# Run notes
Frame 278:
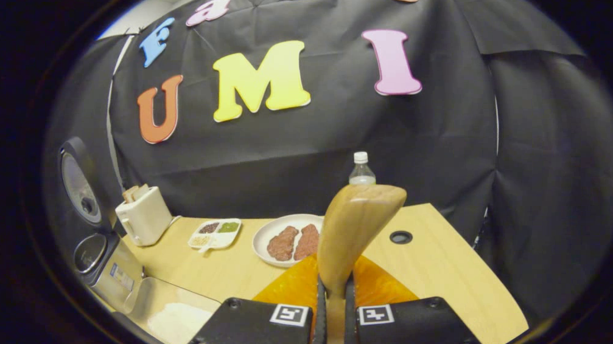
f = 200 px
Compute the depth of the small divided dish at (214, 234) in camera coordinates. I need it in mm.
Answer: 495
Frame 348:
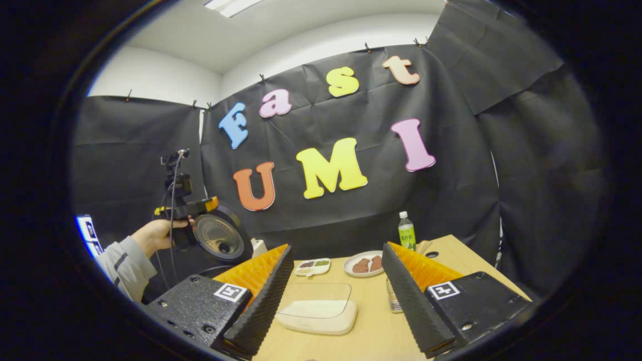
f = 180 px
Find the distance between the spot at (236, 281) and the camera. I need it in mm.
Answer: 85
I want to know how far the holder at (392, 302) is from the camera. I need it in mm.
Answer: 301
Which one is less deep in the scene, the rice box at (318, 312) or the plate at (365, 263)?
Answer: rice box
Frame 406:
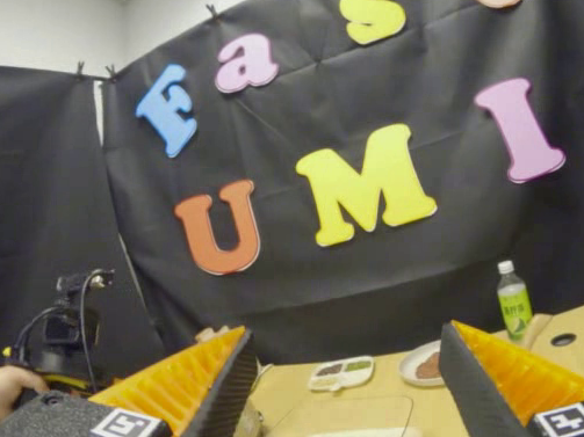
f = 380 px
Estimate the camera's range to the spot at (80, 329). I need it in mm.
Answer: 366
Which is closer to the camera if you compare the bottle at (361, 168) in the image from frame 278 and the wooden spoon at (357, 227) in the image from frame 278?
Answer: wooden spoon
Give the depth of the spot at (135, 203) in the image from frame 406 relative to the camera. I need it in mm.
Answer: 1263
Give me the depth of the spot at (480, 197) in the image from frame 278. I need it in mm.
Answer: 592
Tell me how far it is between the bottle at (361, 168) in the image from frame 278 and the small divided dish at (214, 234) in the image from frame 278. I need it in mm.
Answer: 443
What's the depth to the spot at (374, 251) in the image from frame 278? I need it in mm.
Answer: 362
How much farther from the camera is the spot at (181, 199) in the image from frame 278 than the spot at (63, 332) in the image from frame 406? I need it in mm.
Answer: 339
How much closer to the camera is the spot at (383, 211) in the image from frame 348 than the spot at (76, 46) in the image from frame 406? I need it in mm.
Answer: 904
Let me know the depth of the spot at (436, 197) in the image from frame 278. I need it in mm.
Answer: 637
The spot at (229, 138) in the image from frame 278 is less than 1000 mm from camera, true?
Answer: yes
